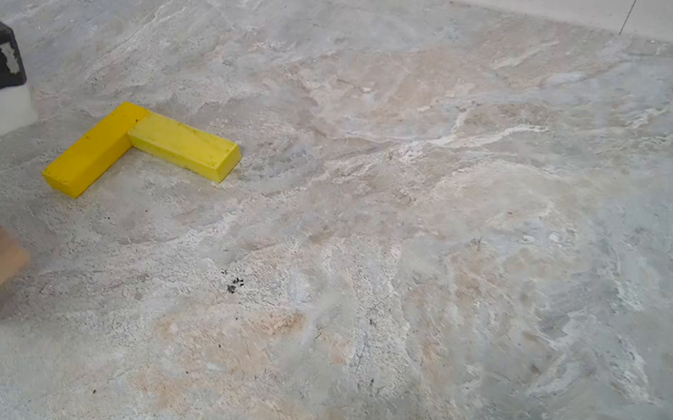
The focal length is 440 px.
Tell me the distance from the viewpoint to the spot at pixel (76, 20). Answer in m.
Depth: 0.498 m.
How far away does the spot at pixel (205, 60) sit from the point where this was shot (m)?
It's about 0.434 m away.
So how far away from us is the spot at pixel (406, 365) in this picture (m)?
About 0.238 m from the camera.
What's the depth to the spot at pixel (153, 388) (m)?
It's 0.234 m away.
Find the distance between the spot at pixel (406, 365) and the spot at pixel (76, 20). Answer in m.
Roughly 0.512 m in a straight line.
